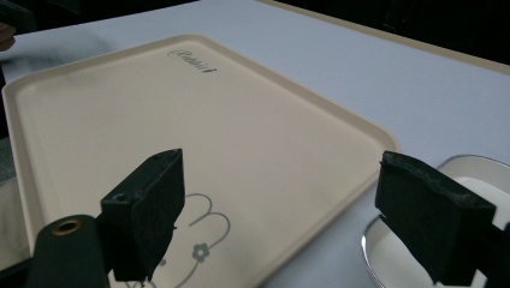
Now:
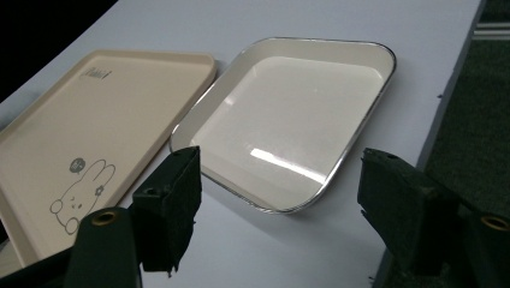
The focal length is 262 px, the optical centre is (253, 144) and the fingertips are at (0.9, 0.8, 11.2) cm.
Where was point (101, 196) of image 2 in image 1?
[205, 265]
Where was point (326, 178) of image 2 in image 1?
out of view
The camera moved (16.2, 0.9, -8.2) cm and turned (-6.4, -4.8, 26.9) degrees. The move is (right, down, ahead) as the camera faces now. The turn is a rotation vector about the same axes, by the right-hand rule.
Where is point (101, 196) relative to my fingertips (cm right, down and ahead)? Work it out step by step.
Match in image 1: (205, 265)
Lens distortion: small
Without the rotation = (205, 265) rotated by (6.4, 4.8, -26.9) degrees = (279, 235)
Shift in x = 279 - 101 = 178 px
Pixels from centre = 279 - 253 = 26 px
Depth = (focal length × move right - pixels from centre × move ahead) / shift = (262 × 16.2 - 26 × (-8.2)) / 178 = (4244.4 - (-213.2)) / 178 = 4457.6 / 178 = 25.0 cm
Right of the camera ≈ -14.7 cm
Down from the camera ≈ 5.0 cm
Offset = (right, down, depth) - fingertips = (-14.7, 5.0, 25.0) - (0.9, 0.8, 11.2) = (-15.6, 4.2, 13.8) cm
Between the fingers? no
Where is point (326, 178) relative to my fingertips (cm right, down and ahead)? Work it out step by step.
Match in image 1: out of view, so can't triangulate
Estimated depth ≈ 15.2 cm
Right of the camera = (x - centre x) × depth / focal length = (326 - 253) × 15.2 / 262 = 4.2 cm
Down from the camera = (y - centre y) × depth / focal length = (178 - 144) × 15.2 / 262 = 2.0 cm
Offset = (right, down, depth) - fingertips = (4.2, 2.0, 15.2) - (0.9, 0.8, 11.2) = (3.3, 1.2, 4.0) cm
Between the fingers? no
